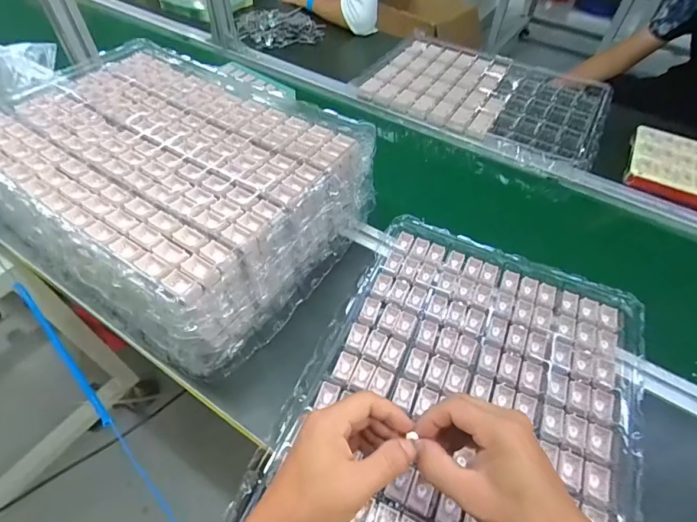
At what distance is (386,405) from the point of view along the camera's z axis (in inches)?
12.23

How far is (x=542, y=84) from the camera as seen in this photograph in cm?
91.4

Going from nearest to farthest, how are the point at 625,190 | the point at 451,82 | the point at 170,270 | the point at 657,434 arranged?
1. the point at 170,270
2. the point at 657,434
3. the point at 625,190
4. the point at 451,82

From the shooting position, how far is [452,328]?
1.646ft

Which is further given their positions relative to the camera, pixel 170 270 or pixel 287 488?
pixel 170 270

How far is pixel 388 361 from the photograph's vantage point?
1.584 ft

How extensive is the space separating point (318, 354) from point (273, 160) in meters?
0.25

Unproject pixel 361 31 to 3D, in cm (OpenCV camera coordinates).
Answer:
(3.6, -62.9, 107.5)

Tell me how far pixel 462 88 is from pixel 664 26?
0.66 metres

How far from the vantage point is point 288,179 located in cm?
48.5

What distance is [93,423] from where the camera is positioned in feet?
3.43

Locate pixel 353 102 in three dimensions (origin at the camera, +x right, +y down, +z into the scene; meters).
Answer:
(0.011, -0.341, 0.843)

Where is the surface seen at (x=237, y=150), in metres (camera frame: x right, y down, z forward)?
(-0.149, -0.147, 0.526)

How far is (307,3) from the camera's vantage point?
1153 mm

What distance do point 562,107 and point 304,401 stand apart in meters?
0.83

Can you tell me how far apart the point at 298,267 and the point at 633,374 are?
0.43 metres

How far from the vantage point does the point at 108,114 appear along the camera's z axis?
0.57 m

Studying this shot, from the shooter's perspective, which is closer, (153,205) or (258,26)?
(153,205)

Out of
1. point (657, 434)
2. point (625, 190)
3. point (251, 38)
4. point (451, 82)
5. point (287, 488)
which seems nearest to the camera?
point (287, 488)

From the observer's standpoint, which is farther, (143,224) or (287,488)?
(143,224)

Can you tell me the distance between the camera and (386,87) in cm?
86.9

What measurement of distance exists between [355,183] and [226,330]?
24.8 cm

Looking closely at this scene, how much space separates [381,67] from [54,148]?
27.18 inches
